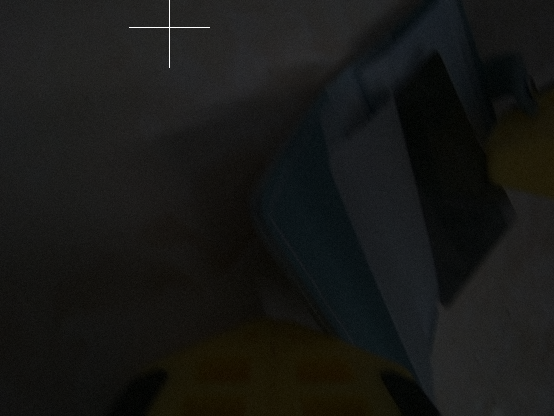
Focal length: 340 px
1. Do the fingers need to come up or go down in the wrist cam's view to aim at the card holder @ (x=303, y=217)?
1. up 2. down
1. up
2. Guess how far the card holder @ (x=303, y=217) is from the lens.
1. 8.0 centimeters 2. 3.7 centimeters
1. 8.0 centimeters
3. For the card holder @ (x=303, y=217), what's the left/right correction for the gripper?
right: 0.7 centimeters
